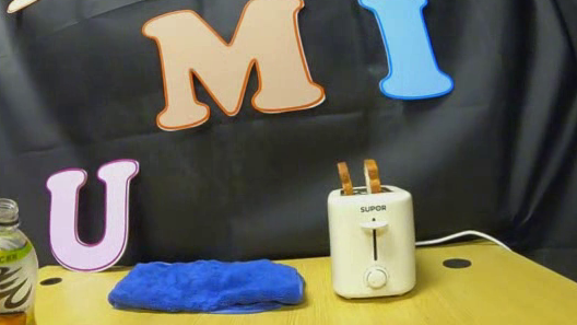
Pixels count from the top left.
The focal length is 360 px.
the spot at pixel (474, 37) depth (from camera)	27.9 in
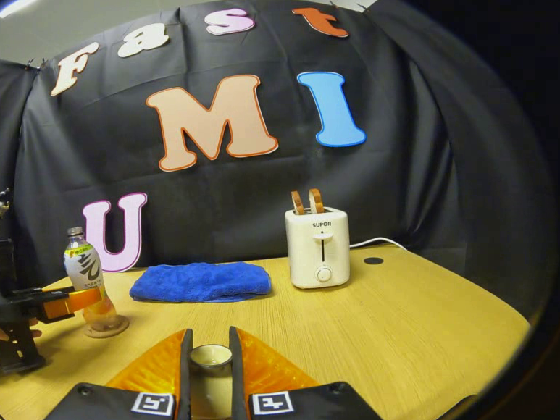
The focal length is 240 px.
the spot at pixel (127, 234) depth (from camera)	26.9 in
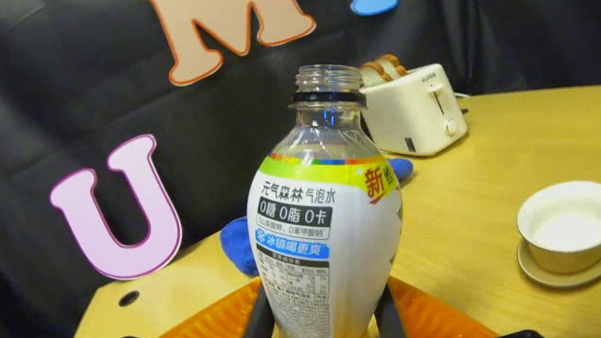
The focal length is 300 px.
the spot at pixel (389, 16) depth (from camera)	26.3 in
